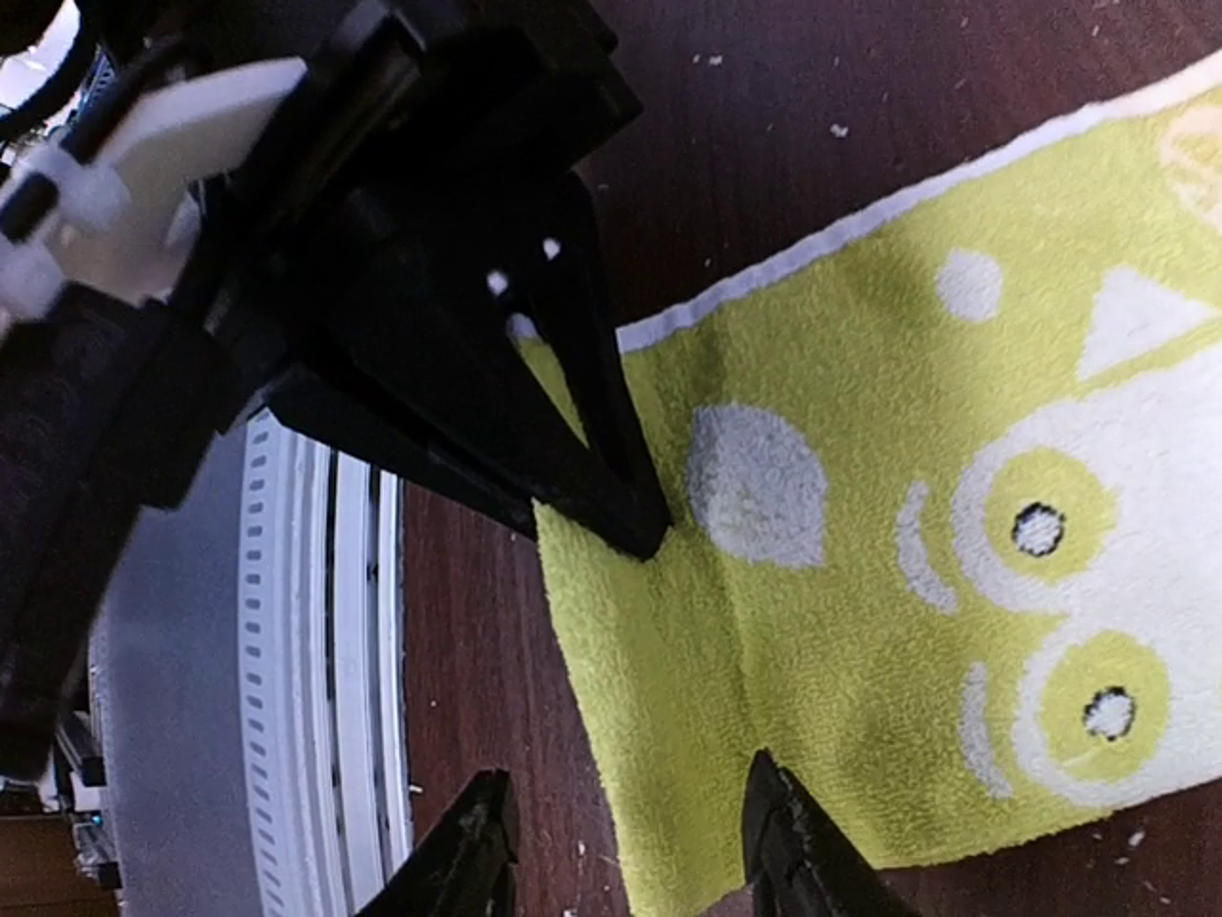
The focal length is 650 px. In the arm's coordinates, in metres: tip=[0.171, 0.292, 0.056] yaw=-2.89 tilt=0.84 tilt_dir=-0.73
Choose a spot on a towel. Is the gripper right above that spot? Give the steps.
Towel: at (930, 583)
Going straight down, the gripper lands at: (708, 765)
Offset right in the picture ~ 0.043 m
Offset up in the picture ~ 0.033 m
Picture right, in the arm's axes = (cos(yaw), sin(yaw)) = (cos(-2.89), sin(-2.89)) = (-0.969, -0.249)
Picture up, in the arm's axes = (-sin(yaw), cos(yaw)) = (0.249, -0.969)
Move = offset right * picture right + offset up * picture up = 0.043 * (-0.969, -0.249) + 0.033 * (0.249, -0.969) = (-0.033, -0.043) m
New position = tip + move = (0.171, 0.292) + (-0.033, -0.043) = (0.138, 0.249) m
Distance to move = sqrt((-0.033)**2 + (-0.043)**2) = 0.054 m
Lined up (within 0.02 m)? 0.054 >= 0.02, so no
